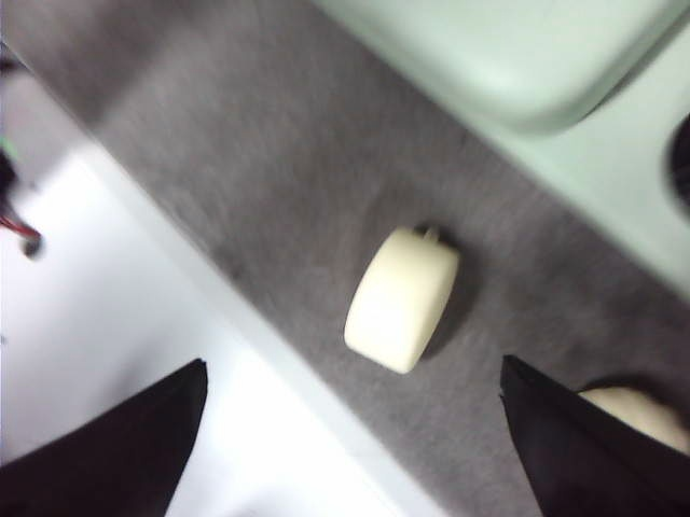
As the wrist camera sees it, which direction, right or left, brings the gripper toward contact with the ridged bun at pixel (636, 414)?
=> right
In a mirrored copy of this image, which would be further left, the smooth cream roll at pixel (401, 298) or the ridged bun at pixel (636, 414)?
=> the ridged bun
